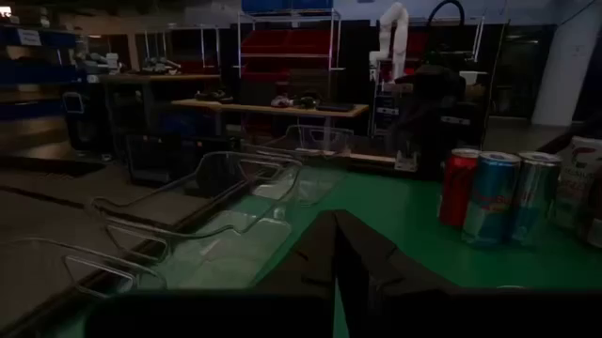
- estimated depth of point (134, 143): 106 inches
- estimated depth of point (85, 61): 126 inches
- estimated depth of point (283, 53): 139 inches
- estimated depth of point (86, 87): 126 inches
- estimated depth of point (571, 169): 19 inches
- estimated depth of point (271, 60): 142 inches
